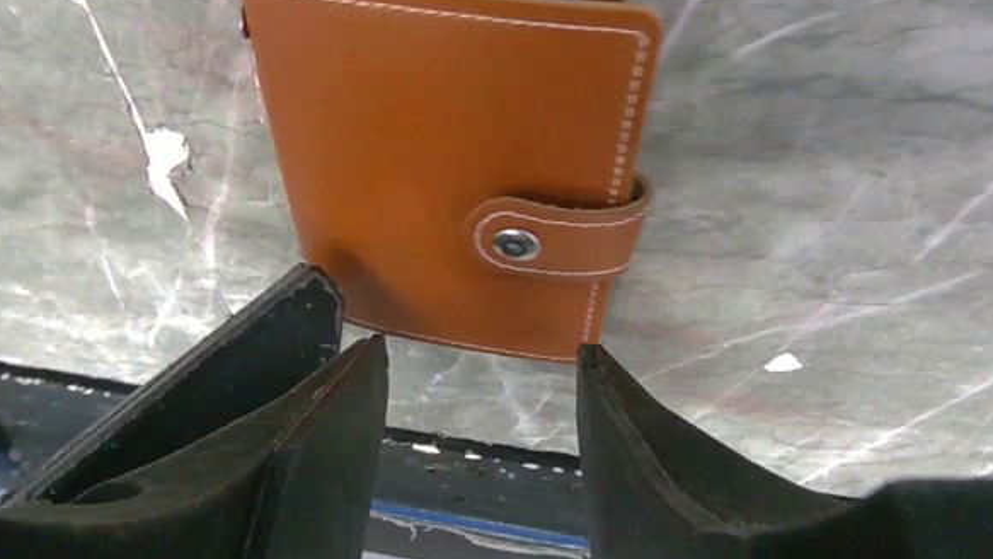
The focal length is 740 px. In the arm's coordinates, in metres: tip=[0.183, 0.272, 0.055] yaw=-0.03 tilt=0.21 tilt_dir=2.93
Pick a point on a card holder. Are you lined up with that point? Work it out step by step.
Card holder: at (453, 67)
Going straight down, the gripper lands at: (501, 267)
Error right in the picture ~ -0.009 m
Error up in the picture ~ 0.047 m
Picture right, in the arm's axes = (cos(yaw), sin(yaw)) = (cos(-0.03), sin(-0.03)) = (1.000, -0.030)
Picture up, in the arm's axes = (-sin(yaw), cos(yaw)) = (0.030, 1.000)
Move = error right * picture right + error up * picture up = -0.009 * (1.000, -0.030) + 0.047 * (0.030, 1.000) = (-0.008, 0.047) m
Target = tip + move = (0.183, 0.272) + (-0.008, 0.047) = (0.175, 0.319) m
Distance to move = sqrt((-0.008)**2 + 0.047**2) = 0.048 m
Lined up (within 0.02 m)? 0.048 >= 0.02, so no
